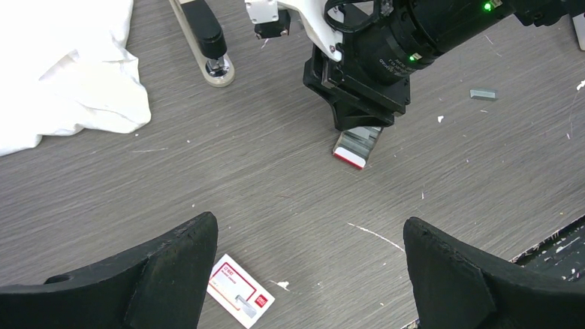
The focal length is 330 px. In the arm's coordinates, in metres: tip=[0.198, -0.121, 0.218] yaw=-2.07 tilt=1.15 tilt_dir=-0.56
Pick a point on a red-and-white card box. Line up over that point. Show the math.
Red-and-white card box: at (235, 289)
Spot straight below the gripper: (284, 251)
Gap right in the picture ≈ -0.048 m
Gap up in the picture ≈ -0.039 m
Picture right, in the arm's axes = (cos(yaw), sin(yaw)) = (cos(-2.07), sin(-2.07)) = (-0.479, -0.878)
Picture up, in the arm's axes = (-sin(yaw), cos(yaw)) = (0.878, -0.479)
Move = gap right × picture right + gap up × picture up = -0.048 × (-0.479, -0.878) + (-0.039) × (0.878, -0.479) = (-0.011, 0.061) m
Goal = tip + move = (0.198, -0.121) + (-0.011, 0.061) = (0.187, -0.060) m
Distance to move = √((-0.011)² + 0.061²) = 0.062 m
Lined up to begin with (within 0.02 m)? 0.062 ≥ 0.02, so no
